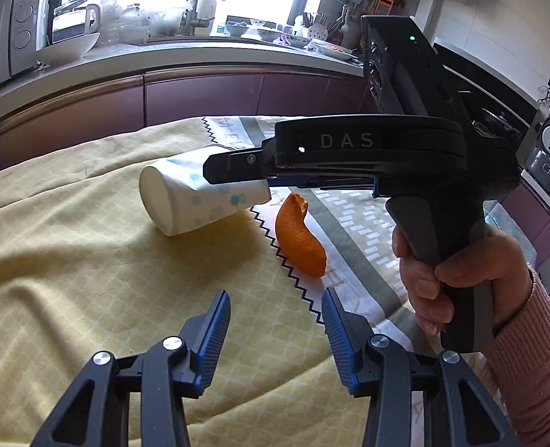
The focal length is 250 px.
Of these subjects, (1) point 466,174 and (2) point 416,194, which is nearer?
(1) point 466,174

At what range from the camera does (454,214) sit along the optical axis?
98 millimetres

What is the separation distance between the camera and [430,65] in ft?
0.279

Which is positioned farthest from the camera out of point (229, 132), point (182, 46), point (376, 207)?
point (182, 46)

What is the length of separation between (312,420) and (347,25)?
1.895 m

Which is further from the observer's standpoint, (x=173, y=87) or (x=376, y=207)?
(x=173, y=87)

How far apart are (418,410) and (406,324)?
6.9cm

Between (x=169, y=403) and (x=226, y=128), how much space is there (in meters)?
0.309

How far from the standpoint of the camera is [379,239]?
22.7 centimetres

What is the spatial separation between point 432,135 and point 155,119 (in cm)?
56.7

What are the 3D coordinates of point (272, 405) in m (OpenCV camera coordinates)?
(-0.002, 0.099, 0.109)

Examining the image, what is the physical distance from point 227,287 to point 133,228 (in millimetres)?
88

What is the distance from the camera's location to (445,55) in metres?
0.084

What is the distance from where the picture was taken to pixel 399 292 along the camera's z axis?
183 millimetres

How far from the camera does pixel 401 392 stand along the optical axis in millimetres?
50

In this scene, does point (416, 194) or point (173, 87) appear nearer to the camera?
point (416, 194)

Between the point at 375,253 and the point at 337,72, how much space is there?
0.871 meters

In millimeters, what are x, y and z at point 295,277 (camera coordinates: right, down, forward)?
(15, 39, 176)

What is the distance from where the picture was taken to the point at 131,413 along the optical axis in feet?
0.277

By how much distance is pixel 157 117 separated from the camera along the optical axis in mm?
488

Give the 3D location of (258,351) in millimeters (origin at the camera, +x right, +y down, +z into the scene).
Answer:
(-10, 74, 131)

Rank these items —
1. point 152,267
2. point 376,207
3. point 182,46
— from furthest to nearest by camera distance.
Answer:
point 182,46 > point 376,207 > point 152,267

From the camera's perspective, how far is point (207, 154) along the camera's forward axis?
0.182 meters
